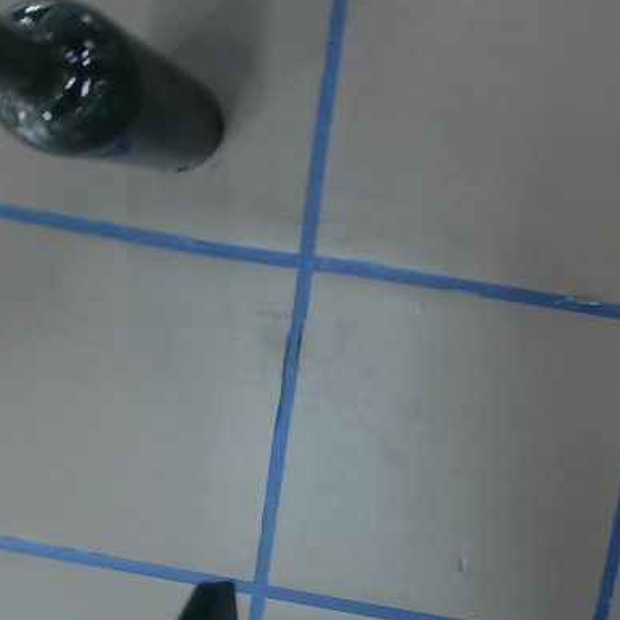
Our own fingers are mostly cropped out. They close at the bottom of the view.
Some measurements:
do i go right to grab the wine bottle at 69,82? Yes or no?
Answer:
no
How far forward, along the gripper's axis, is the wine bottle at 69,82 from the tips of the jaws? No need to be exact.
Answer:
Approx. 17 cm.
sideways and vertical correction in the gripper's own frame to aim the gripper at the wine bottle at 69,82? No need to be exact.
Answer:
15 cm left, then 15 cm up.
